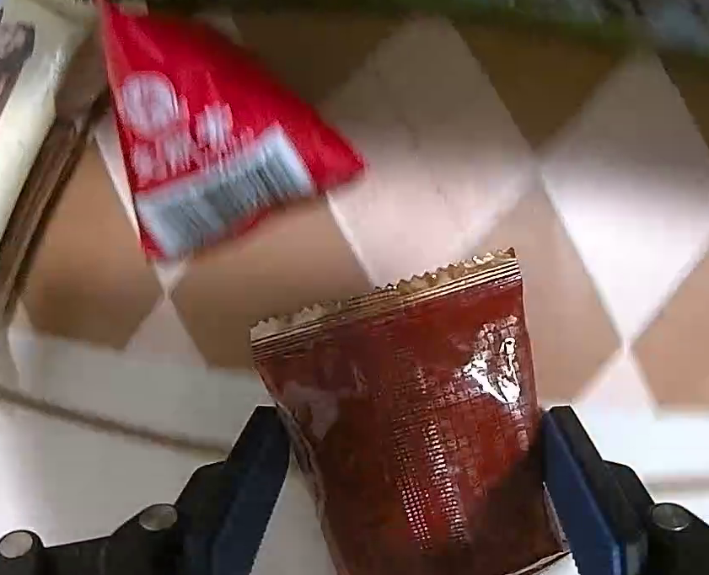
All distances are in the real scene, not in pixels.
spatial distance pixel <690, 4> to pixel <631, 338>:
0.075 meters.
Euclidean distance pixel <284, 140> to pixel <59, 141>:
0.063 meters.
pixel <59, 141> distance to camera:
0.113 meters.
